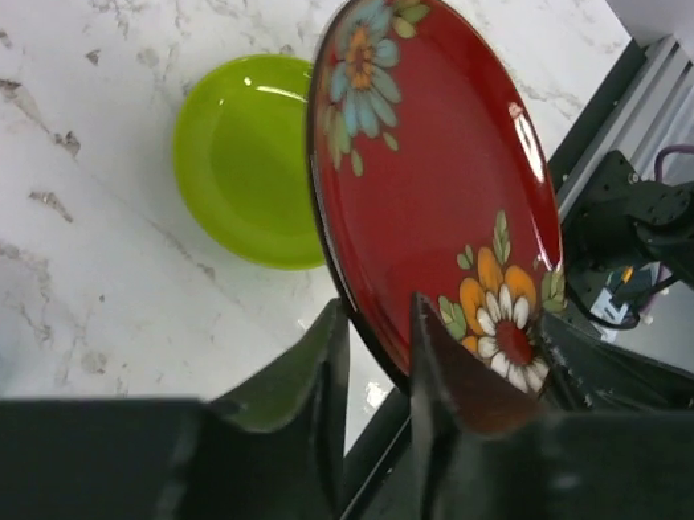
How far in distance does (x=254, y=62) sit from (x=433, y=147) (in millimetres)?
205

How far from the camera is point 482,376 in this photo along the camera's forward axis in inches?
3.41

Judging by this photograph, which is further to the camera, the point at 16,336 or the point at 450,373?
the point at 16,336

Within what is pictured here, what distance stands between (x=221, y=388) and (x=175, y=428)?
1.053ft

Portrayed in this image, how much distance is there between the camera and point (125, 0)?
33.9 centimetres

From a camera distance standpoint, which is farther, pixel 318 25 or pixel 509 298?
pixel 318 25

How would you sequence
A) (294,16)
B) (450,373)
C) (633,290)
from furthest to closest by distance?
(633,290) → (294,16) → (450,373)

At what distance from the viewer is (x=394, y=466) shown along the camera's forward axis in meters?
0.382

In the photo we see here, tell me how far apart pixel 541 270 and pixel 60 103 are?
29.1 cm

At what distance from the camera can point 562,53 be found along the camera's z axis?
50.4 centimetres

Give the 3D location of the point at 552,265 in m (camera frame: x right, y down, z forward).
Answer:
(0.095, 0.002, 0.234)

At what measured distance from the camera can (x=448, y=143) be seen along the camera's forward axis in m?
0.202

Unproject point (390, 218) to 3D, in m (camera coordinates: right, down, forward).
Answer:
(0.014, -0.013, 0.169)

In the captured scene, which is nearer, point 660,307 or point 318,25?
point 318,25

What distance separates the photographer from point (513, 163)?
0.231 m

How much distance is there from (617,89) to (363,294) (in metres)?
0.548

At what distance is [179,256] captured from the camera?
1.108ft

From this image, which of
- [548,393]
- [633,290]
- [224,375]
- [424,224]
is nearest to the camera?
[424,224]

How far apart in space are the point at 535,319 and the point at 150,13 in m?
0.309

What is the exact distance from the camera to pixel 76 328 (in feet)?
1.020

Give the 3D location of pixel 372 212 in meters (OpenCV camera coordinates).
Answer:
(0.008, -0.015, 0.163)

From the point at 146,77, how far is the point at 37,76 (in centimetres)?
6.0

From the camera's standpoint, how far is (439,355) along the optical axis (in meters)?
0.097
